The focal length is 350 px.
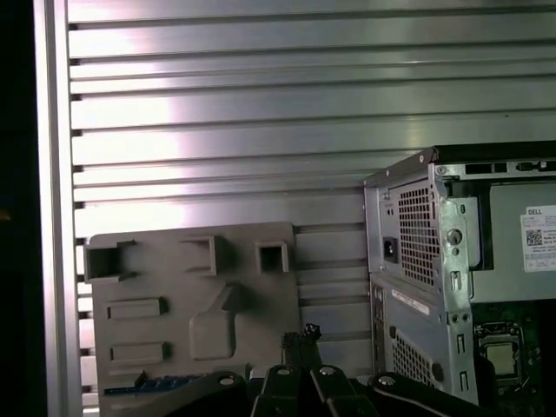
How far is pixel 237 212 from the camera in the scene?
0.375m

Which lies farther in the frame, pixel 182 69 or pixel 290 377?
pixel 182 69

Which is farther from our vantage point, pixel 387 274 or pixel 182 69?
pixel 182 69

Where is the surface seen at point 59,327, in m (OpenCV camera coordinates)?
(-0.236, 0.125, 0.370)

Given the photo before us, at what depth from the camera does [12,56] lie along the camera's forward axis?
116.5 centimetres

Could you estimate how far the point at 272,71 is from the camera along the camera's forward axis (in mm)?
381

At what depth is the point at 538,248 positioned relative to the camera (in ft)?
0.729

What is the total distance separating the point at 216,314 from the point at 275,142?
0.210 meters

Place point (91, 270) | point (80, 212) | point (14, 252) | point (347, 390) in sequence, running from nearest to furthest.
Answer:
1. point (347, 390)
2. point (91, 270)
3. point (80, 212)
4. point (14, 252)

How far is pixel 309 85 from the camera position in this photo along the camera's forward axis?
38.1 cm

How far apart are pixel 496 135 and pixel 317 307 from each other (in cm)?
28.0

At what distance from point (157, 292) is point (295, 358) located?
0.851 ft

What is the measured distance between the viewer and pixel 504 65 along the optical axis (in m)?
0.388

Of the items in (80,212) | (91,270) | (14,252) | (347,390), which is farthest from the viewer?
(14,252)

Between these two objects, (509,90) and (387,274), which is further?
(509,90)

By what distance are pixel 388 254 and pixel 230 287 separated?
0.159 metres

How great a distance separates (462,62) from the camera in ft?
1.268

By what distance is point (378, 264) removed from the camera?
36.3cm

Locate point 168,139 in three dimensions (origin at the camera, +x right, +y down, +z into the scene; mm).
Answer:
(-119, -81, 377)

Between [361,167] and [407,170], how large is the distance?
0.421 ft

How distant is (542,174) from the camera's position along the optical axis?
21.4 cm

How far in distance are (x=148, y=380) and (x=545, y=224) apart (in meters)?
0.375

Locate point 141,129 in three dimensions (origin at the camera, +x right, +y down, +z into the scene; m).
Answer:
(-0.149, -0.093, 0.377)
